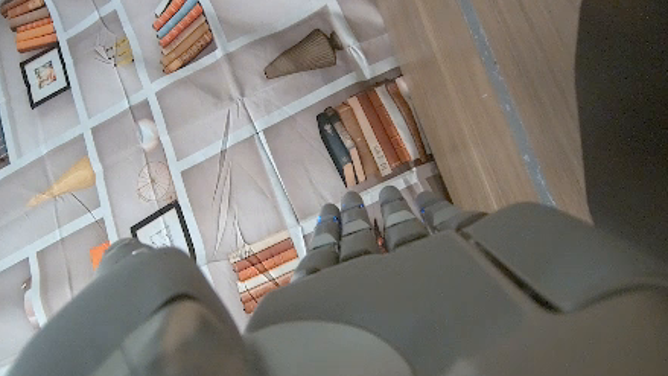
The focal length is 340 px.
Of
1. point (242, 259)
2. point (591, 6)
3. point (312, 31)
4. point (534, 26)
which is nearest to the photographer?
point (591, 6)

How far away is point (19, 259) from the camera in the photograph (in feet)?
1.878

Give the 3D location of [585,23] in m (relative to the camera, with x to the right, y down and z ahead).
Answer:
(0.093, -0.057, 0.132)

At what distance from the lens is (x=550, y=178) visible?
0.250m

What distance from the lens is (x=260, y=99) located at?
1.819 feet

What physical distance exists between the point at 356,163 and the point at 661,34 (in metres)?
0.416

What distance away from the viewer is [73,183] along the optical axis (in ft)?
1.902

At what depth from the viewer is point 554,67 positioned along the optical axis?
0.206 metres

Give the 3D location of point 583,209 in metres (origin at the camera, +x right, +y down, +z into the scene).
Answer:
(0.155, 0.012, 0.227)

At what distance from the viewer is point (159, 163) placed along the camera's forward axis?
22.13 inches

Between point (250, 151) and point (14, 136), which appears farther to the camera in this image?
point (14, 136)

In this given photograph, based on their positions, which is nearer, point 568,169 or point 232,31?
point 568,169

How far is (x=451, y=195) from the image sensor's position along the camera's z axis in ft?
1.645

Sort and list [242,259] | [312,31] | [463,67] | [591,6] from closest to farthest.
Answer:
[591,6]
[463,67]
[242,259]
[312,31]

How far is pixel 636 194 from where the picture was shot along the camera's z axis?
0.448 feet

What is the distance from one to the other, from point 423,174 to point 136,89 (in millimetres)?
524

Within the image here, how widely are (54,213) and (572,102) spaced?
0.749 m

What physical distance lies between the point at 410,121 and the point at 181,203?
1.274 ft

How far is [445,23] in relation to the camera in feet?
1.082

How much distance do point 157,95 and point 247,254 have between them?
31.7cm

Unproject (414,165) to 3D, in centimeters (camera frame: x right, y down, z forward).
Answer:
(11.7, -3.2, 51.3)

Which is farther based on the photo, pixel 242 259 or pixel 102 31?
pixel 102 31

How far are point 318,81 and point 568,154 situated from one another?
1.292 ft
